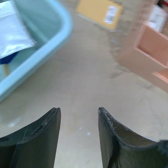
[request] distance left right from fingers to the teal bin located at (41, 52) (cm)? No need to be exact. Return JSON. Use signs: + is right.
[reply] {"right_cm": -5}
[request] How far in the gripper's pointing direction does the teal bin located at (41, 52) lie beyond the fingertips (cm)? No need to be exact. Return JSON.
[reply] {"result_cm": 7}
